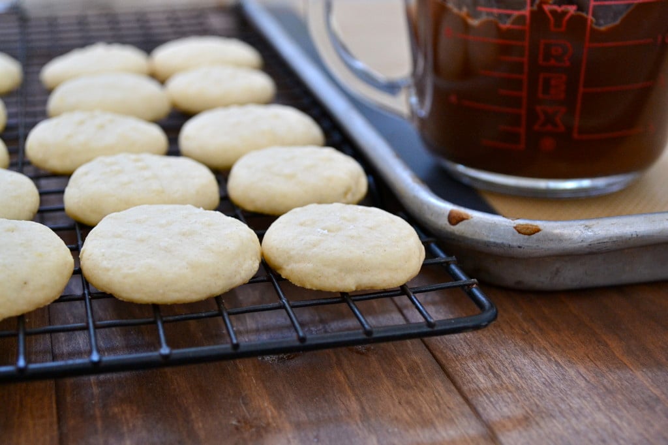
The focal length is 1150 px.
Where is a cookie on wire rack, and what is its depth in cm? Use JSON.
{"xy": [169, 254], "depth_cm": 34.4}
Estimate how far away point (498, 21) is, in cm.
37.2
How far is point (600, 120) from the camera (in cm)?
38.0
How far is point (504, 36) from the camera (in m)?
0.373
